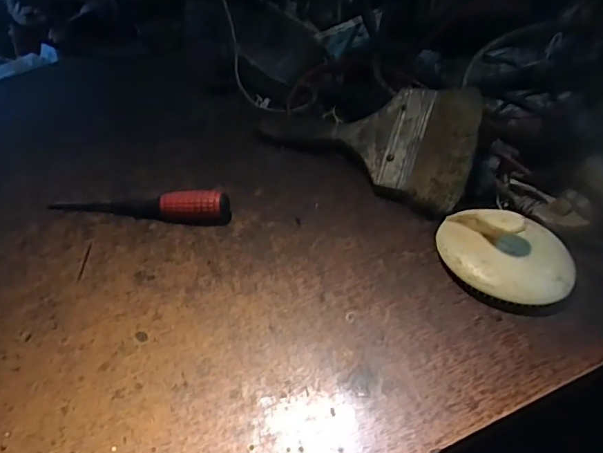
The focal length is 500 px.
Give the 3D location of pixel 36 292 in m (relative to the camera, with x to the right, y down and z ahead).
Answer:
(-0.207, 0.052, 0.381)

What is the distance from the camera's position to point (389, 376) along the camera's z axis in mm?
315

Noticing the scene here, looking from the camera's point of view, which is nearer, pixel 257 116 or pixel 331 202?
pixel 331 202

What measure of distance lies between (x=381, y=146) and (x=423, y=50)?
0.530ft

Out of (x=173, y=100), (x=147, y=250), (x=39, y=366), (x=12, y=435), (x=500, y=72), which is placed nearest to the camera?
(x=12, y=435)

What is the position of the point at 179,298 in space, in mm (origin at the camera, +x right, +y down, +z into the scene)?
(-91, 54, 368)

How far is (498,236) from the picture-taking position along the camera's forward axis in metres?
0.346

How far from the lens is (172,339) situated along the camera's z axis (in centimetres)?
34.4

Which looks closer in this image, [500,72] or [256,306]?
[256,306]

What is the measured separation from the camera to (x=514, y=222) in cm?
33.8

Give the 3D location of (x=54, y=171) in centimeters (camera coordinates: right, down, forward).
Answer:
(-24.8, -5.5, 49.2)

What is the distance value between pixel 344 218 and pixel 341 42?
239 mm

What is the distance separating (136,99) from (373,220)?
33.6 cm

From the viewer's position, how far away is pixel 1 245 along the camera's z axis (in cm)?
41.8

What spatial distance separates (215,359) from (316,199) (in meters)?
0.166

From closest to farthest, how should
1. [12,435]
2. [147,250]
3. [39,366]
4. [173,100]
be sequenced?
1. [12,435]
2. [39,366]
3. [147,250]
4. [173,100]

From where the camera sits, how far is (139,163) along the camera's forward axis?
487 millimetres

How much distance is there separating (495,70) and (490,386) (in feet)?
1.032

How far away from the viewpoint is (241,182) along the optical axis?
0.454 m

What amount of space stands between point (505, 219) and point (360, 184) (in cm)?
13.3

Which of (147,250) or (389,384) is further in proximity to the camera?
(147,250)

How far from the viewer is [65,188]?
46.9cm

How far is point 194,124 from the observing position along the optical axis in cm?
52.9
